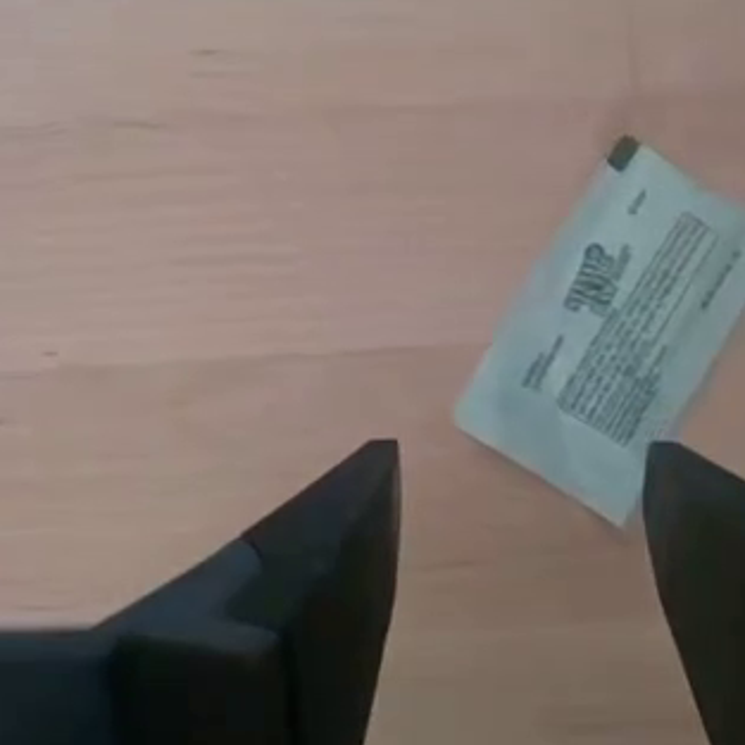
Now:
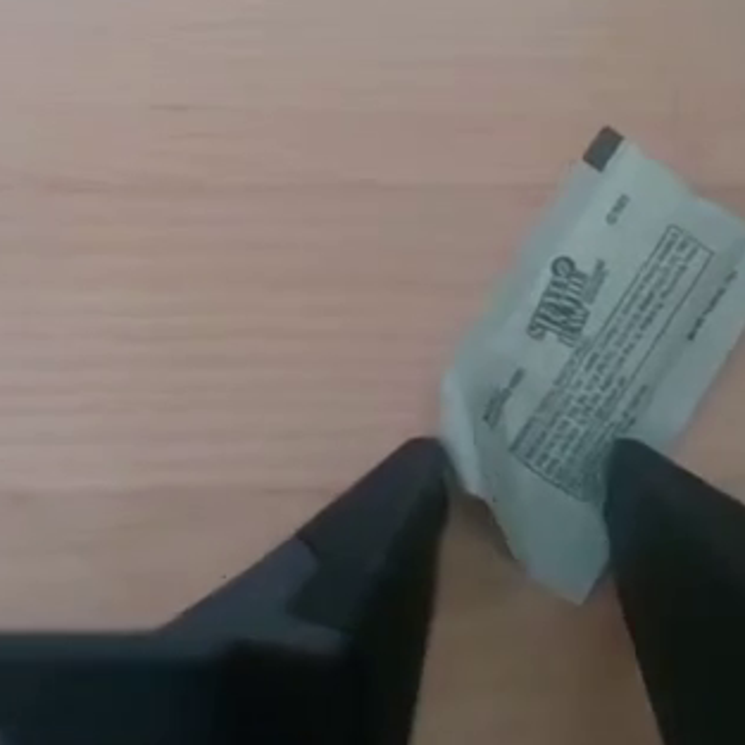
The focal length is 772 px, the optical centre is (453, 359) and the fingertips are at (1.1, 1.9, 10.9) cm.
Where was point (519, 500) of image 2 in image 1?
[560, 438]
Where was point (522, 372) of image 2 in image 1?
[562, 338]
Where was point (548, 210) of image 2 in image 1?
[579, 202]
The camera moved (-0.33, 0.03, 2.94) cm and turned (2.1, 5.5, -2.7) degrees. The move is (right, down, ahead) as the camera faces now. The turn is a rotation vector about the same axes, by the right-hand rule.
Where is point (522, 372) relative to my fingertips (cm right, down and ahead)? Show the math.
In image 1: (562, 338)
Lens distortion: small
With the camera's turn undone = (562, 338) rotated by (-2.1, -5.5, 2.7) degrees = (487, 370)
Parallax in x = 487 - 522 = -35 px
Pixels from centre = 487 - 453 = 34 px
Depth = (focal length * move right - pixels from centre * move ahead) / parallax = (772 * (-0.33) - 34 * 2.94) / (-35) = (-254.76 - 99.96) / (-35) = -354.72 / (-35) = 10.1 cm
Right of the camera = (x - centre x) * depth / focal length = (522 - 453) * 10.1 / 772 = 0.9 cm
Down from the camera = (y - centre y) * depth / focal length = (372 - 359) * 10.1 / 772 = 0.2 cm
Offset = (right, down, depth) - fingertips = (0.9, 0.2, 10.1) - (1.1, 1.9, 10.9) = (-0.2, -1.7, -0.8) cm
Between the fingers? no
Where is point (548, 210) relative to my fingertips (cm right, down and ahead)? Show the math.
In image 1: (579, 202)
Lens distortion: small
With the camera's turn undone = (579, 202) rotated by (-2.1, -5.5, 2.7) degrees = (510, 237)
Parallax in x = 510 - 548 = -38 px
Pixels from centre = 510 - 453 = 57 px
Depth = (focal length * move right - pixels from centre * move ahead) / parallax = (772 * (-0.33) - 57 * 2.94) / (-38) = (-254.76 - 167.58) / (-38) = -422.34 / (-38) = 11.1 cm
Right of the camera = (x - centre x) * depth / focal length = (548 - 453) * 11.1 / 772 = 1.4 cm
Down from the camera = (y - centre y) * depth / focal length = (210 - 359) * 11.1 / 772 = -2.1 cm
Offset = (right, down, depth) - fingertips = (1.4, -2.1, 11.1) - (1.1, 1.9, 10.9) = (0.3, -4.0, 0.2) cm
Between the fingers? no
